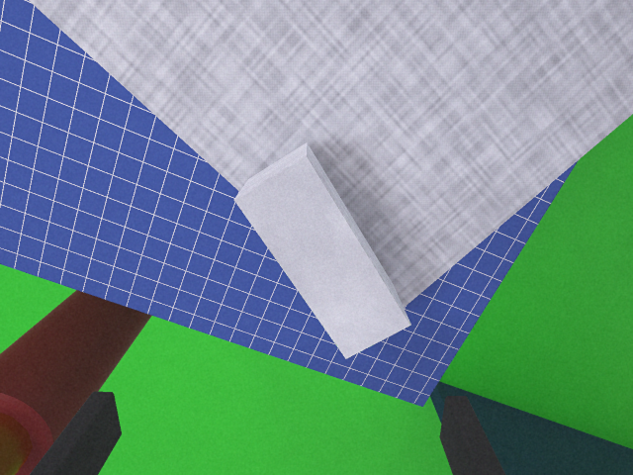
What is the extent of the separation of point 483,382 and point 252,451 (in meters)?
0.701

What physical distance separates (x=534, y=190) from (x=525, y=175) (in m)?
0.013

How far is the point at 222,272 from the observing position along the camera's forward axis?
11.35 inches

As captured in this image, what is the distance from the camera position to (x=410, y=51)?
242 mm

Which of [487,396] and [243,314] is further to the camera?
[487,396]

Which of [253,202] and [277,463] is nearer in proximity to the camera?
[253,202]

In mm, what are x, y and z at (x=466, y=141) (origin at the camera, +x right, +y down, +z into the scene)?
(98, -63, 261)

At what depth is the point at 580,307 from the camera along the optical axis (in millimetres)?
1046

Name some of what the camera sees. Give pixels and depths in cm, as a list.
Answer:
- block (322, 251): 22.2 cm

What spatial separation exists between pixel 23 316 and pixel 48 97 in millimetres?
1010

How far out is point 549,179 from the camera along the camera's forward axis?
270 millimetres

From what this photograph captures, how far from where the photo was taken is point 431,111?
0.254 meters

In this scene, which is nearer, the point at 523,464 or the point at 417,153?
the point at 417,153

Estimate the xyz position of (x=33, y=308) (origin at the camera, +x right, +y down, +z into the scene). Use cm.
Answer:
(-72.0, 18.0, 101.2)

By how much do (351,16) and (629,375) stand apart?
1.342 metres

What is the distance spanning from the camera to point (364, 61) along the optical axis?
243 mm

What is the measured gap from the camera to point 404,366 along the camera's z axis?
0.319 meters

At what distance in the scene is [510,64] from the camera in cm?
24.6
